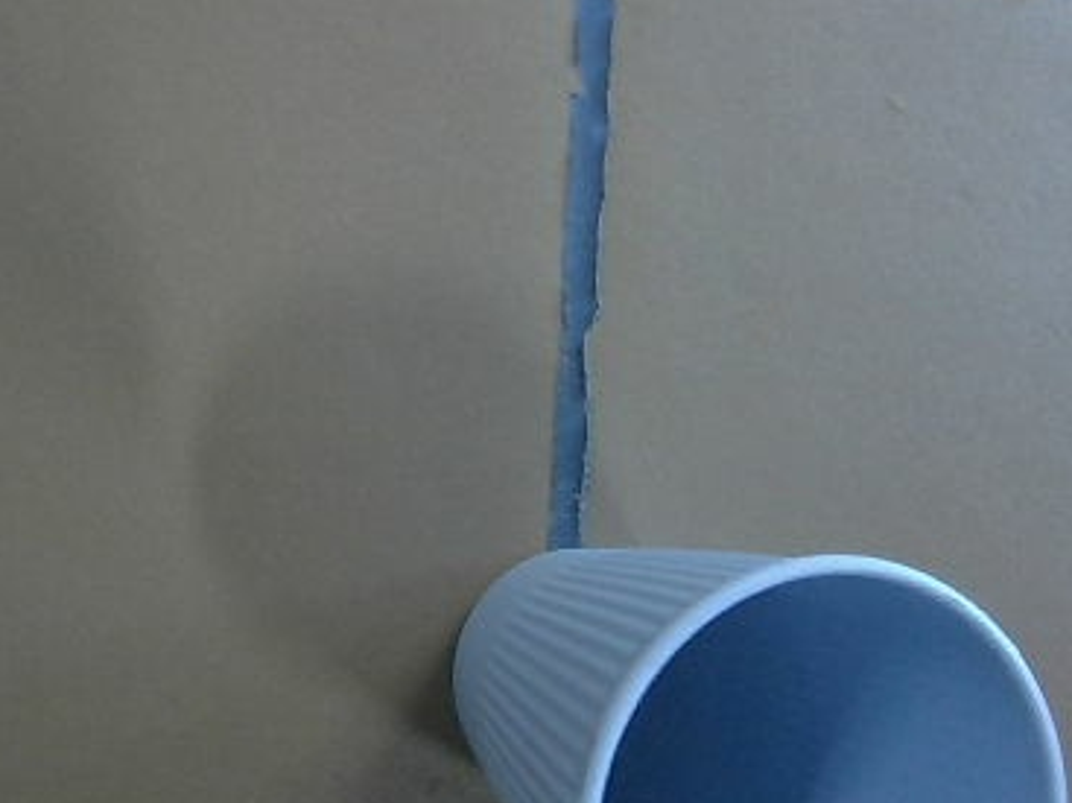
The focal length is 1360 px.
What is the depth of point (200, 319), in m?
0.288
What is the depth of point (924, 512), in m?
0.329
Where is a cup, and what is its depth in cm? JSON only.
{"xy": [781, 781], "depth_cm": 26.8}
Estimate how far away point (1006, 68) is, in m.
0.338
